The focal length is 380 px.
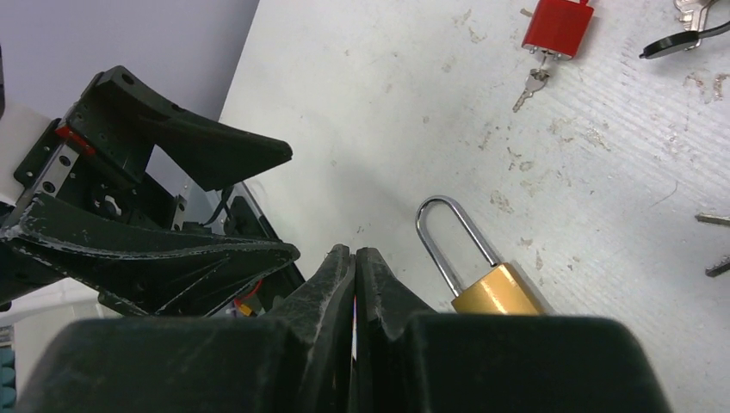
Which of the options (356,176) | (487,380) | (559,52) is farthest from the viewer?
(356,176)

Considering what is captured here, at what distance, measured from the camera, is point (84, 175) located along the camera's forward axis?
204mm

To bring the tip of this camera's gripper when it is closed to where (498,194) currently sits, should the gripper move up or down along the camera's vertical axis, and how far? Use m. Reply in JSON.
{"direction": "up", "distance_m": 0.027}

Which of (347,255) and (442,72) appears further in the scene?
(442,72)

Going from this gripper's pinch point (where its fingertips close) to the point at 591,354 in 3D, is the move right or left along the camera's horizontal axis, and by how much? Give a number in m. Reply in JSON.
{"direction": "right", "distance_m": 0.023}

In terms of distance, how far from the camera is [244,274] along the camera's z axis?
205 millimetres

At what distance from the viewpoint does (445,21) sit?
1.054 feet

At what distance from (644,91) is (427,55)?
170 mm

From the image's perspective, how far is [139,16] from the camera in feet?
1.672

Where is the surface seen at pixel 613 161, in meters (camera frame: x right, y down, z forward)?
(0.159, -0.028, 0.234)

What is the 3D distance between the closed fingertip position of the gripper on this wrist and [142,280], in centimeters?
11.2

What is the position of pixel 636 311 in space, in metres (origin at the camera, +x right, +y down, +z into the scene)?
(0.167, 0.064, 0.225)

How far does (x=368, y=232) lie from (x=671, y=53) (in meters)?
0.268

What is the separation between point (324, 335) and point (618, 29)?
27.3 centimetres

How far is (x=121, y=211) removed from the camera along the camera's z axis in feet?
0.724

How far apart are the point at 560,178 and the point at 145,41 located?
572mm

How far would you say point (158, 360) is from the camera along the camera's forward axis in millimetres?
31

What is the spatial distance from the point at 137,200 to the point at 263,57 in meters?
0.361

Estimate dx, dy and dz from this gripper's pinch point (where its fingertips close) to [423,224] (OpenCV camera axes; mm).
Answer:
(57, -2, 186)

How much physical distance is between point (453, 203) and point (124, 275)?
0.771 feet

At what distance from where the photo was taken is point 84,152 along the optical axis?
0.664 feet

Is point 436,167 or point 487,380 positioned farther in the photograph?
point 436,167

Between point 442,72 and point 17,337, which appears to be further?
point 17,337

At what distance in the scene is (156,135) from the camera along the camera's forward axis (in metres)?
0.243

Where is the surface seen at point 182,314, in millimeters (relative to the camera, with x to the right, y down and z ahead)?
(-97, 59, 201)

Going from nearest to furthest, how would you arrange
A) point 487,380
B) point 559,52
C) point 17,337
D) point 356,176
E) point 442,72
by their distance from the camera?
point 487,380 → point 559,52 → point 442,72 → point 356,176 → point 17,337

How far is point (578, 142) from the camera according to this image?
0.814 ft
